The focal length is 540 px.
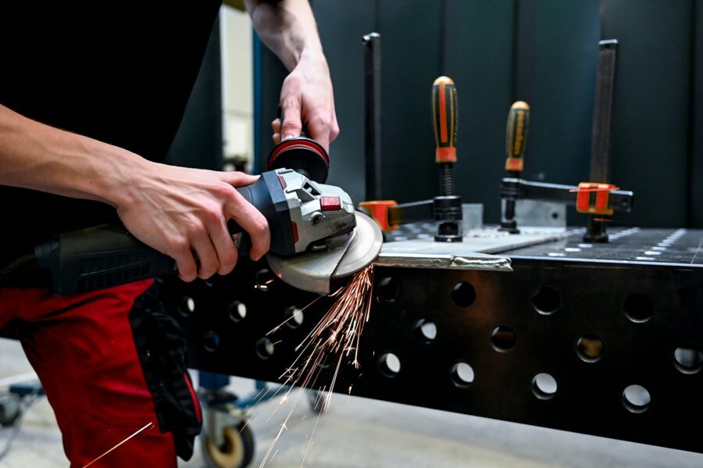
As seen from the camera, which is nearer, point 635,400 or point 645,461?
point 645,461

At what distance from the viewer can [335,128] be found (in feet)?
3.38

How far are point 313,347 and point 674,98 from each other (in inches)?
67.3

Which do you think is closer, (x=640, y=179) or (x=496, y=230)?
(x=496, y=230)

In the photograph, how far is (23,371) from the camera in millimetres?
2459

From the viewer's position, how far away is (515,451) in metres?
1.62

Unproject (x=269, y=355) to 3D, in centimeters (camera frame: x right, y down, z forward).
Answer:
(-16, 23, 103)

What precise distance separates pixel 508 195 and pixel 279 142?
2.54 feet

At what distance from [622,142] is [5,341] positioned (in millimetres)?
3353

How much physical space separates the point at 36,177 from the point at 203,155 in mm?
2279

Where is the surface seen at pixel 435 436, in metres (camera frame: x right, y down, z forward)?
(0.27, 0.66, 1.74)

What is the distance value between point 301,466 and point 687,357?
4.42 feet

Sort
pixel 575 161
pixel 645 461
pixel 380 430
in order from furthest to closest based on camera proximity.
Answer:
pixel 575 161, pixel 380 430, pixel 645 461

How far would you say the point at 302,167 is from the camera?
2.81 ft

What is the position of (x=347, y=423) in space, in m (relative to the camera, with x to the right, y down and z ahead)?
(-0.01, 0.65, 1.85)

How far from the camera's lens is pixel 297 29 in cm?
114

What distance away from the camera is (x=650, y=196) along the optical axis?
200 cm

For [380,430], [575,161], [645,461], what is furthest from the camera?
[575,161]

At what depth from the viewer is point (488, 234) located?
142cm

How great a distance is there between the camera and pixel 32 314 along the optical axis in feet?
3.10

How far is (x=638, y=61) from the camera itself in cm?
199

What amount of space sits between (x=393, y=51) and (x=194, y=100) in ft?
3.50

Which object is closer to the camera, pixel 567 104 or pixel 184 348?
pixel 184 348
